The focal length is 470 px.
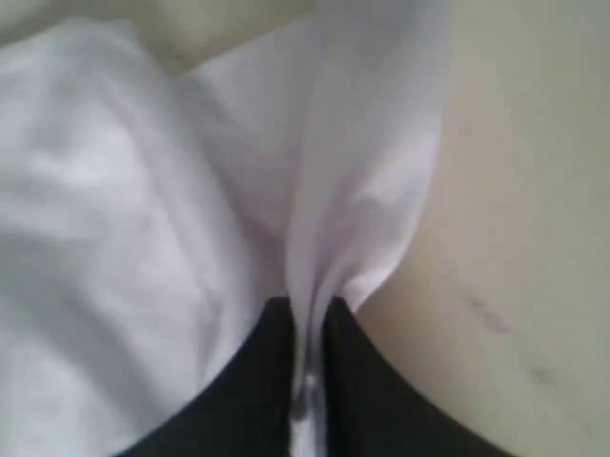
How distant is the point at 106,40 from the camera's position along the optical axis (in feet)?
0.502

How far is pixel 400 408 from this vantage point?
70 millimetres

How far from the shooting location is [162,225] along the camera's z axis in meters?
0.149

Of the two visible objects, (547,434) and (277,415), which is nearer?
(277,415)

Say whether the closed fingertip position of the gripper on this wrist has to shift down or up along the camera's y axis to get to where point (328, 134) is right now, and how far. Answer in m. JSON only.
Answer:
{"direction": "up", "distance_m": 0.055}

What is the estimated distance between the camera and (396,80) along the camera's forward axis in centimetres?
14.7

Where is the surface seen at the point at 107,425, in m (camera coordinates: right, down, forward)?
(-0.057, 0.064, 0.139)

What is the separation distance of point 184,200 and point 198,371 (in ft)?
0.172

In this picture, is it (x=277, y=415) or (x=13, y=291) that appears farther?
(x=13, y=291)

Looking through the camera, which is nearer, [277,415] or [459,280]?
[277,415]

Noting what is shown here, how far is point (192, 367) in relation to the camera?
0.470 feet

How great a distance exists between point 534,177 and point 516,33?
0.046 metres

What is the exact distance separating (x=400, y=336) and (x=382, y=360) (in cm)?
6.3

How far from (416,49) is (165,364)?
0.407ft

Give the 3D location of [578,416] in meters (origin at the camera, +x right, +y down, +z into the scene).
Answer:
(0.083, 0.063, 0.143)

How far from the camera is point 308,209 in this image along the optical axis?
0.146 m

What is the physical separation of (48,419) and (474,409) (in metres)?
0.127

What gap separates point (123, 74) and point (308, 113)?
0.060 m

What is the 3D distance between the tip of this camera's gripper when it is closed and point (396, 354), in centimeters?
4.1

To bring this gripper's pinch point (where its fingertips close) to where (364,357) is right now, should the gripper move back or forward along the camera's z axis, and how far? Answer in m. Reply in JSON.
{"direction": "back", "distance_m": 0.033}

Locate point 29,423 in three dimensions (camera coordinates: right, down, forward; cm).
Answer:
(-8.1, 6.4, 14.0)

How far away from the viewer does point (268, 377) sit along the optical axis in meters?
0.079

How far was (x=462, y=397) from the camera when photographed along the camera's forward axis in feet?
0.475

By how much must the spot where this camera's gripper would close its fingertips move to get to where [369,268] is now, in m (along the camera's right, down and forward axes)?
(0.018, -0.014, 0.021)

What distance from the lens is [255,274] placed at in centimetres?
14.5
